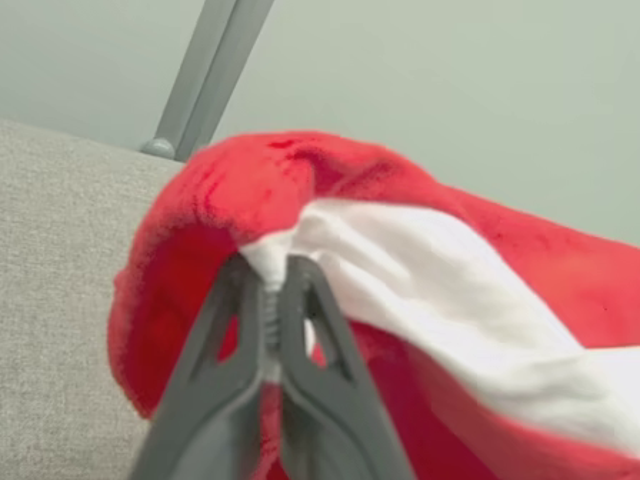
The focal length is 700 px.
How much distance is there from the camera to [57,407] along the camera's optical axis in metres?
0.23

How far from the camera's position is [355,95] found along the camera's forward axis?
79.2 cm

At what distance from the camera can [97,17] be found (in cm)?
60.7

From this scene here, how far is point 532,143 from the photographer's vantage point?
36.76 inches

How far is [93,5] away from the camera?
599mm

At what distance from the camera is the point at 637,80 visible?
0.93 metres

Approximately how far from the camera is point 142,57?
0.65 m

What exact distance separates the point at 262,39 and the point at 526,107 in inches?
14.37

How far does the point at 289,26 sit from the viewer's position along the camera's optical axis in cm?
71.2

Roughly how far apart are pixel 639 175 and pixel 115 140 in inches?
29.41

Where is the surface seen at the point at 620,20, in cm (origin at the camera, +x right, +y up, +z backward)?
(35.5, 26.1, -86.1)

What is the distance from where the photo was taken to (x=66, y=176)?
35.4 centimetres

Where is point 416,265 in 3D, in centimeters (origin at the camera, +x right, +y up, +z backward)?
(1.9, -0.5, -14.3)

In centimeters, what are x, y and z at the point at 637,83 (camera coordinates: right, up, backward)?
(40.5, 20.1, -93.3)
